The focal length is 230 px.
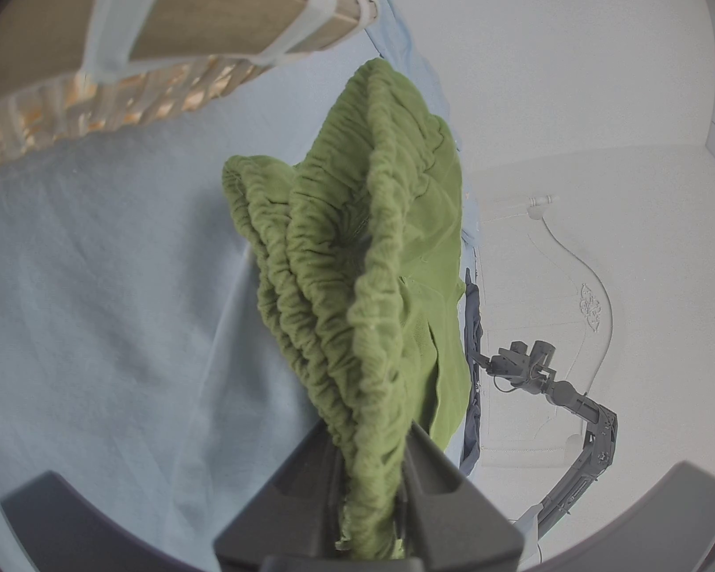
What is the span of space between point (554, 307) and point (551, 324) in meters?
0.09

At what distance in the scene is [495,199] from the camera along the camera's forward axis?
1371 millimetres

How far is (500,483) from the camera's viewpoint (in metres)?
0.65

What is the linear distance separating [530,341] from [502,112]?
56.90 inches

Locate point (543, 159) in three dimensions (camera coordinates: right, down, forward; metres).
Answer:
(1.391, -0.966, 1.280)

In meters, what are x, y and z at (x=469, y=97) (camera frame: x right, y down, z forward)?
(0.699, -1.202, 1.109)

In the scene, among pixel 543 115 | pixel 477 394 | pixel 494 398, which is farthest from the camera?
pixel 543 115

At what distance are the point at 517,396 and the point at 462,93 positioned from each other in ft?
5.64

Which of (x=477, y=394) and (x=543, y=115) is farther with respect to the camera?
(x=543, y=115)

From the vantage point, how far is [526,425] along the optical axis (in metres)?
0.72

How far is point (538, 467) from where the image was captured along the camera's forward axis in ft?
1.99

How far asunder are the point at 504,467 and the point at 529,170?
1.84 meters

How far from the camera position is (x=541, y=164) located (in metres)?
1.27

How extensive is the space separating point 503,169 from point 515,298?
1.12 metres

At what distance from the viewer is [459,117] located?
1242mm

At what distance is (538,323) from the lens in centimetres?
87.7

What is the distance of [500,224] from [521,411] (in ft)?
3.34

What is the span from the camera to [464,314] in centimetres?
65.2

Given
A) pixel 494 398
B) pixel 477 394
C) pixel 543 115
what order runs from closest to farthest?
pixel 477 394 → pixel 494 398 → pixel 543 115

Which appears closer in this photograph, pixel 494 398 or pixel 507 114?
pixel 494 398

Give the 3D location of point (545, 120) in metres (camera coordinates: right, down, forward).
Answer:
(1.278, -1.149, 1.062)

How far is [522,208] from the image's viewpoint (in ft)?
3.79

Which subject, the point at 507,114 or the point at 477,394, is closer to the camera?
the point at 477,394
